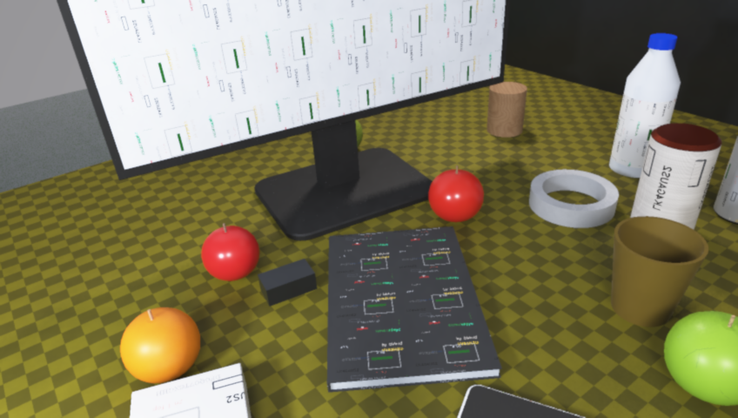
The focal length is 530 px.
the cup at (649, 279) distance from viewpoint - 459 mm
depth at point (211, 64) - 573 mm
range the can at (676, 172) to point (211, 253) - 492 mm
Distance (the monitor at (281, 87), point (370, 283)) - 254 mm
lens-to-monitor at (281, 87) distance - 623 mm
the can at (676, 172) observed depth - 551 mm
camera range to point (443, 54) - 710 mm
